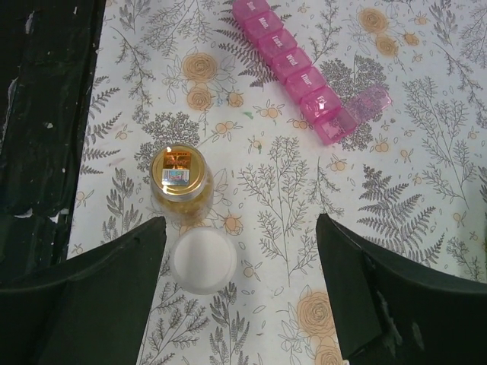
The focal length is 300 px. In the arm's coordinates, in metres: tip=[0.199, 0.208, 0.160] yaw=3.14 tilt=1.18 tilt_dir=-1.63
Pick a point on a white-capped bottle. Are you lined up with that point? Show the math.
White-capped bottle: pixel (202, 260)
Going straight down, the gripper lands at: (231, 239)
Gap right in the image ≈ -0.019 m
Gap up in the image ≈ -0.014 m
Image right, in the arm's axes = (cos(yaw), sin(yaw)) = (cos(3.14), sin(3.14)) = (-1.000, 0.002)
Image up, in the arm's axes = (-sin(yaw), cos(yaw)) = (-0.002, -1.000)
Move = gap right × image right + gap up × image up = -0.019 × (-1.000, 0.002) + (-0.014) × (-0.002, -1.000) = (0.019, 0.014) m
New position = tip + move = (0.199, 0.208) + (0.019, 0.014) = (0.218, 0.222) m
Length of the move = √(0.019² + 0.014²) = 0.024 m
Lined up (within 0.02 m)? 0.024 ≥ 0.02, so no
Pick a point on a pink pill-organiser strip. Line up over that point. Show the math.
Pink pill-organiser strip: pixel (293, 68)
Going straight down, the gripper lands at: (231, 239)
Gap right in the image ≈ 0.070 m
Gap up in the image ≈ 0.193 m
Image right, in the arm's axes = (cos(yaw), sin(yaw)) = (cos(3.14), sin(3.14)) = (-1.000, 0.002)
Image up, in the arm's axes = (-sin(yaw), cos(yaw)) = (-0.002, -1.000)
Move = gap right × image right + gap up × image up = 0.070 × (-1.000, 0.002) + 0.193 × (-0.002, -1.000) = (-0.070, -0.193) m
New position = tip + move = (0.199, 0.208) + (-0.070, -0.193) = (0.129, 0.015) m
Length of the move = √((-0.070)² + (-0.193)²) = 0.205 m
Lined up before moving (within 0.02 m)? 0.205 ≥ 0.02, so no
